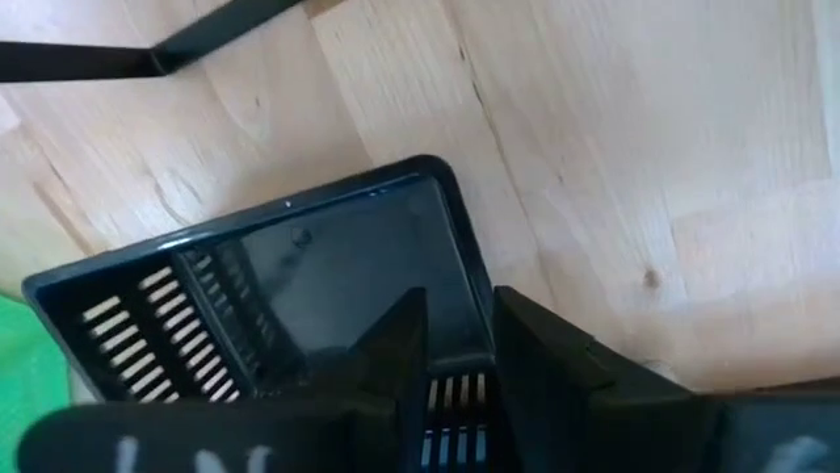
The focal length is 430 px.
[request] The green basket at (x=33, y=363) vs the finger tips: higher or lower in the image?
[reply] In the image, the green basket at (x=33, y=363) appears lower than the finger tips.
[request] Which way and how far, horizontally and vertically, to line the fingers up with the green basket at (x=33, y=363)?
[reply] Lining the jaws up with the green basket at (x=33, y=363) requires a translation of 20.3 centimetres left and 7.7 centimetres down.
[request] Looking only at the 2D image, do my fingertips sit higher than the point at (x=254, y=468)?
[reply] Yes.
